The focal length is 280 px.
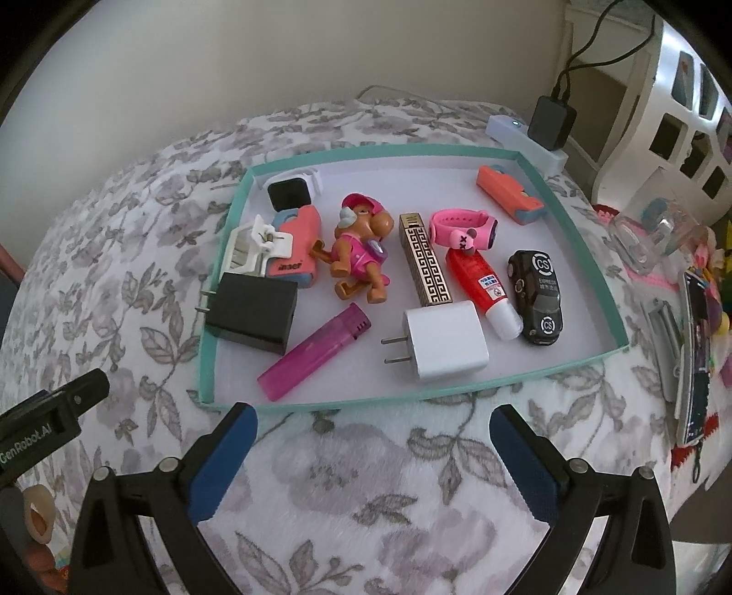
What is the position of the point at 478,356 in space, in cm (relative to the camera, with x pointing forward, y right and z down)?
(14.6, 5.9, 1.9)

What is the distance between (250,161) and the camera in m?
0.28

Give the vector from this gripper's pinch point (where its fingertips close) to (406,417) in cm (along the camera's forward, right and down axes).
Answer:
(3.1, 2.0, 1.9)

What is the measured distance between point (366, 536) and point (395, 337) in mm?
127

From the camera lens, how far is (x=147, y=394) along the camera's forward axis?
0.556 ft

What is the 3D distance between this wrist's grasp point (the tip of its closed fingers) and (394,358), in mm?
49

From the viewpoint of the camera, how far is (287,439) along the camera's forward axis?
157 mm

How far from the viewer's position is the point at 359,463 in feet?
0.49

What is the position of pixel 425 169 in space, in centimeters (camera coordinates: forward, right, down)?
(25.5, 5.6, -15.8)

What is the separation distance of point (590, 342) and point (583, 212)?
17.1 centimetres

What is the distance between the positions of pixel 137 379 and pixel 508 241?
339 mm

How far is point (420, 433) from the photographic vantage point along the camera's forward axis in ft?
0.51

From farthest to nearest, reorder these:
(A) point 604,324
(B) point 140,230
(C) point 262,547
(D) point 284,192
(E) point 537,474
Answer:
1. (B) point 140,230
2. (D) point 284,192
3. (A) point 604,324
4. (C) point 262,547
5. (E) point 537,474

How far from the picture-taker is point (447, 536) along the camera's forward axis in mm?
126

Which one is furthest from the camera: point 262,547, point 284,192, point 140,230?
point 140,230

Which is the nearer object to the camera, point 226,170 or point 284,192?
point 284,192

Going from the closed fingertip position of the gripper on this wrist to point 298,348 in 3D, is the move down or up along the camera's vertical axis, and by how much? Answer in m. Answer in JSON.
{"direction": "up", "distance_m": 0.020}

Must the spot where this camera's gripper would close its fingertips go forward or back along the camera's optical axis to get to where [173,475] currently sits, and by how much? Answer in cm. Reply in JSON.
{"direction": "back", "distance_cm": 7.3}

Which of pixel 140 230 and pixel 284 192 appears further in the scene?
pixel 140 230

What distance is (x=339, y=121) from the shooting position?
321 millimetres

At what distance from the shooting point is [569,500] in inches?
1.90

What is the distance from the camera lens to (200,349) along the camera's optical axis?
0.495 feet

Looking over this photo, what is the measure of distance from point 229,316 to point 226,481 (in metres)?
0.10

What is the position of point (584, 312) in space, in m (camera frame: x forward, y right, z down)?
(0.181, 0.174, -0.009)

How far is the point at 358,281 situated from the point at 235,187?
19.4 centimetres

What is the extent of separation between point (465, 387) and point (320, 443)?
0.295 ft

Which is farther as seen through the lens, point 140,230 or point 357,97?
point 357,97
